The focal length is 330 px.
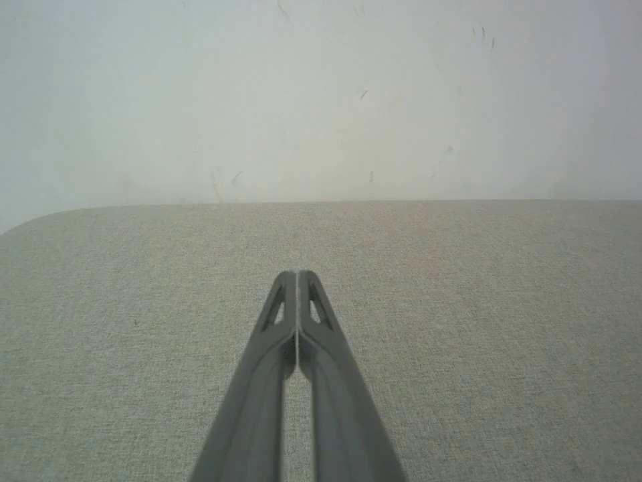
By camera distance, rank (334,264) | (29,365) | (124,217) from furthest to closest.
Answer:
1. (124,217)
2. (334,264)
3. (29,365)

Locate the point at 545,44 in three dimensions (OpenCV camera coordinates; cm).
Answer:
(32.6, -28.6, 48.7)

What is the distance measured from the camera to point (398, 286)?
0.280 meters

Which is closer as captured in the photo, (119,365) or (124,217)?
(119,365)

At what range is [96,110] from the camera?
1.570ft

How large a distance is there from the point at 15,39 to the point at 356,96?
47.7 cm

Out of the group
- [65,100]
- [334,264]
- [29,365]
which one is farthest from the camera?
[65,100]

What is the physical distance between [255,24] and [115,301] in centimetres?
39.3

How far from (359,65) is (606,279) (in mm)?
398

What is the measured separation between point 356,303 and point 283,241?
0.388 ft

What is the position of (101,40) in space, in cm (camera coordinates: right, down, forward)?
(-29.6, -27.2, 43.4)

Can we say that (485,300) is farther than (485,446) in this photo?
Yes

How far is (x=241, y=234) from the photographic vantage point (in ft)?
1.182

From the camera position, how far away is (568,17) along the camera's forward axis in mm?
469

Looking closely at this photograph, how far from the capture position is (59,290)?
10.96 inches

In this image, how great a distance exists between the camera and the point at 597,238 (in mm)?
370

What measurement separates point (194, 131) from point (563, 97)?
0.584 meters

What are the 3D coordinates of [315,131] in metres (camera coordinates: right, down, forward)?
(-0.010, -0.172, 0.526)

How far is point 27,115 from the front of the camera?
47.1cm

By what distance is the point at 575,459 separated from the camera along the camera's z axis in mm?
172

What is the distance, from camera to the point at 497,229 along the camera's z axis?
38.1 cm

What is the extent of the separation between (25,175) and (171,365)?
0.531 metres

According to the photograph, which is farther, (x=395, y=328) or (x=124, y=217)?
(x=124, y=217)
